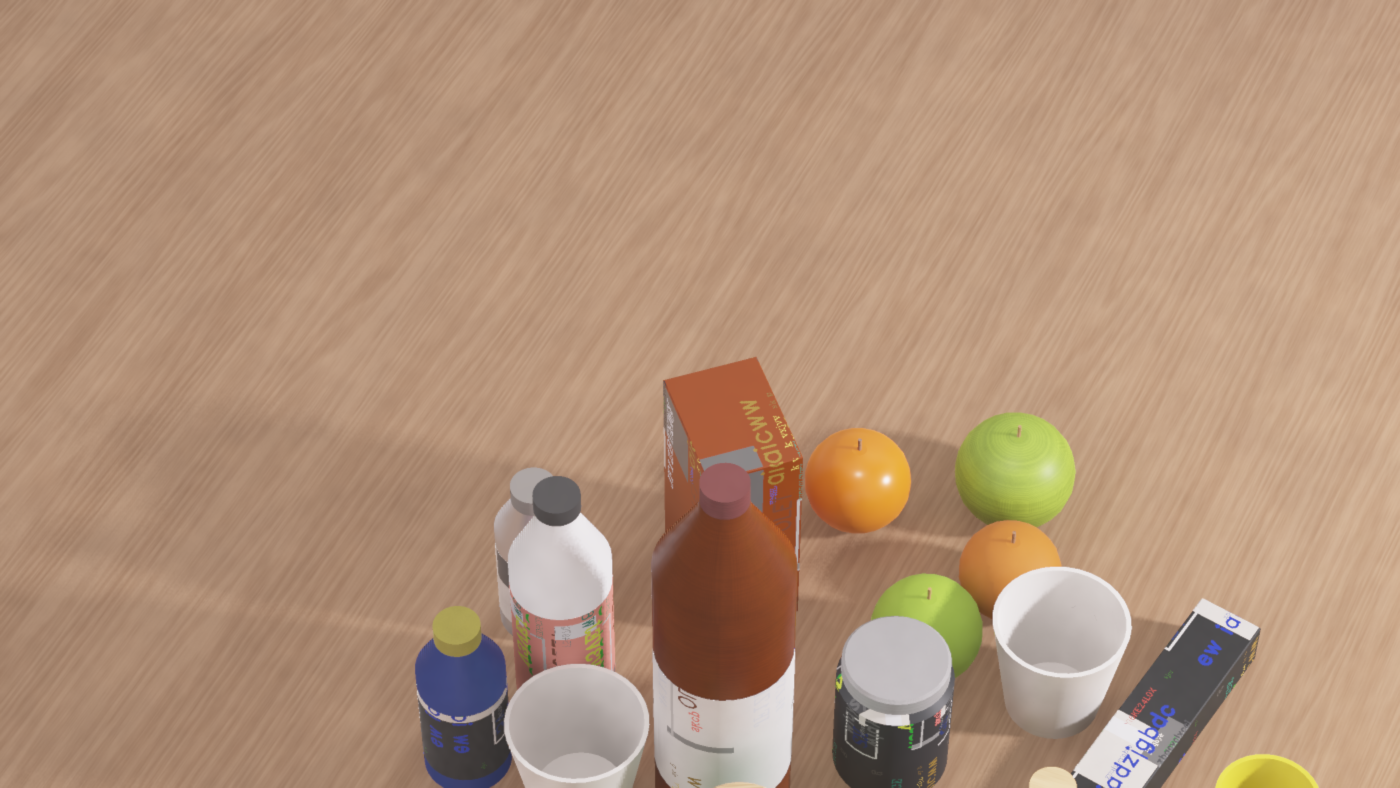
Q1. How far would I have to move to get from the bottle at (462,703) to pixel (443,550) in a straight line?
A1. 0.23 m

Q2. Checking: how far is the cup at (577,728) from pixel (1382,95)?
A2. 0.86 m

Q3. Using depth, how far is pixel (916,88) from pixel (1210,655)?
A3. 0.59 m

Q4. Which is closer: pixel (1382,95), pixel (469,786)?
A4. pixel (469,786)

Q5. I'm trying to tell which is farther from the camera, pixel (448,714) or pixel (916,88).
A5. pixel (916,88)

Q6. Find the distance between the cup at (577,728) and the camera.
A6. 2.23 m

